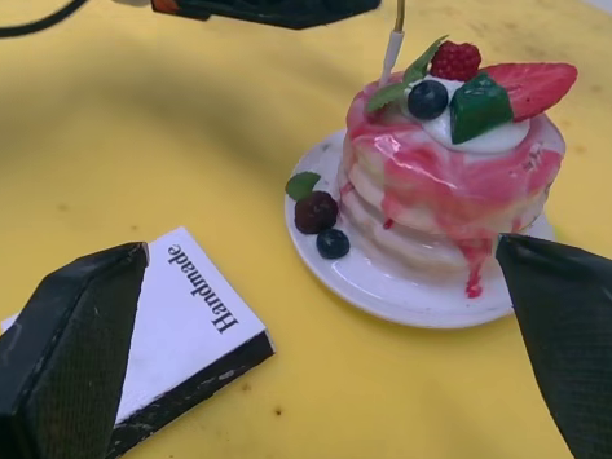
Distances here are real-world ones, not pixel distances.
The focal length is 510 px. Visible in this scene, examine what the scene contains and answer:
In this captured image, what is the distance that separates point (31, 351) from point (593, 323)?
0.078 meters

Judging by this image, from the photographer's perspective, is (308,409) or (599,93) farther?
(599,93)

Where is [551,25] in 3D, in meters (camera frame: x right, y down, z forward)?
(0.178, -0.148, 0.360)

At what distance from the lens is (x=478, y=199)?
175mm

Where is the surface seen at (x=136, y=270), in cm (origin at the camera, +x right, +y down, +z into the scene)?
(-3.2, 0.8, 9.4)

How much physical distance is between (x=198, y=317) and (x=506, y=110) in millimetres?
135

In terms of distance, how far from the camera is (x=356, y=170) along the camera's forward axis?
0.652ft

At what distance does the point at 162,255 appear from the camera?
0.691 ft

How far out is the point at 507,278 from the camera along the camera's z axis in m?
0.101

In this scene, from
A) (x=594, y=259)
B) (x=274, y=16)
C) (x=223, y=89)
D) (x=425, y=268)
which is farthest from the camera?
(x=223, y=89)

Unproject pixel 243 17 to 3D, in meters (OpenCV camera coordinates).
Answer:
(-0.023, -0.077, 0.176)

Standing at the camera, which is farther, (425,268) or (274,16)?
(425,268)

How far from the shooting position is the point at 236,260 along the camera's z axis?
0.735 ft

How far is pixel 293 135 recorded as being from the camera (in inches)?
10.74

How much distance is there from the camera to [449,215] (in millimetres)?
182

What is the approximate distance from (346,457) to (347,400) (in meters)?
0.020

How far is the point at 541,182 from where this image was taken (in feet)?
0.589

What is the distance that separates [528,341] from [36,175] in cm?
23.8

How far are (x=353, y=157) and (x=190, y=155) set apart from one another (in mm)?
100

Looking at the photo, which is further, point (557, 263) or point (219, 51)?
point (219, 51)

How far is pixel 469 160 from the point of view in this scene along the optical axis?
17.6 cm

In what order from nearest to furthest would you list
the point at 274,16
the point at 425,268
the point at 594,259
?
1. the point at 594,259
2. the point at 274,16
3. the point at 425,268
